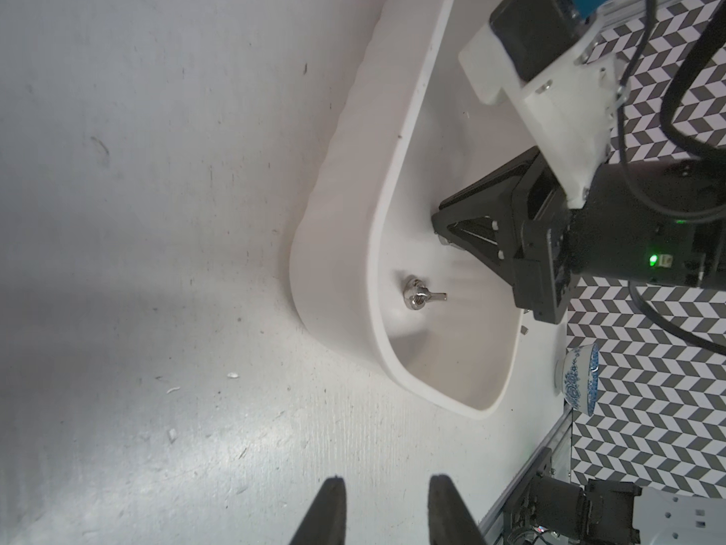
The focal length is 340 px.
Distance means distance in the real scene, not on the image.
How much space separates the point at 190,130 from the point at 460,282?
0.204 meters

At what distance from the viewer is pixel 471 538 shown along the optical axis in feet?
0.214

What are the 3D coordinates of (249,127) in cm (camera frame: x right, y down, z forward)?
(-4.8, -5.8, 14.6)

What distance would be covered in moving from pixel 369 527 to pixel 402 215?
191 mm

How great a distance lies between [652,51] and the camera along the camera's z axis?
2.029 ft

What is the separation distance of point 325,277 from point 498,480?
373 mm

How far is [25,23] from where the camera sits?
9.6 cm

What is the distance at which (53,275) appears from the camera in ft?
0.328

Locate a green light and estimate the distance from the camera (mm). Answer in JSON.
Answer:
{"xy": [652, 260], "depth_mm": 162}

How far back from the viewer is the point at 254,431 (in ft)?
0.494

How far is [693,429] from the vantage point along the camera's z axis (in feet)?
1.841

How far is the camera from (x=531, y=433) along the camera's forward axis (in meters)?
0.474

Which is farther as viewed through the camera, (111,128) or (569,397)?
(569,397)

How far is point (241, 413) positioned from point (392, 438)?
4.69 inches

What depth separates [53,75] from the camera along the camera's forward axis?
0.100 meters

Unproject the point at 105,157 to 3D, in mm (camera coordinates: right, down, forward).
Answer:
(-83, -34, 109)

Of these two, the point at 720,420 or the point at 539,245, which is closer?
the point at 539,245
